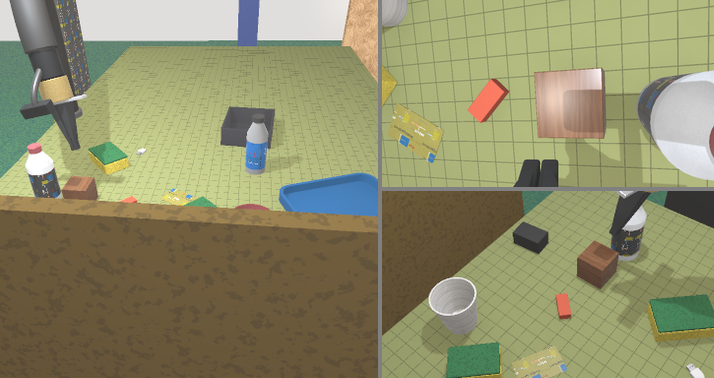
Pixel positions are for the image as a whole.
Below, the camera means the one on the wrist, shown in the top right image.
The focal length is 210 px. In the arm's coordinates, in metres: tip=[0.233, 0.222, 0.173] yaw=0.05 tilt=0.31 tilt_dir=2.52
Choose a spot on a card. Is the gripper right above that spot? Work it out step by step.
Card: pixel (415, 132)
Going straight down, the gripper lands at: (569, 136)
Error right in the image ≈ -0.233 m
Error up in the image ≈ -0.023 m
Image right, in the arm's axes = (cos(yaw), sin(yaw)) = (cos(0.05), sin(0.05)) = (0.999, 0.050)
Image up, in the arm's axes = (-sin(yaw), cos(yaw)) = (-0.050, 0.999)
Move = error right × image right + error up × image up = -0.233 × (0.999, 0.050) + (-0.023) × (-0.050, 0.999) = (-0.232, -0.035) m
Target = tip + move = (0.233, 0.222) + (-0.232, -0.035) = (0.001, 0.187) m
Length of the move = √((-0.232)² + (-0.035)²) = 0.235 m
Lined up (within 0.02 m)? 0.235 ≥ 0.02, so no
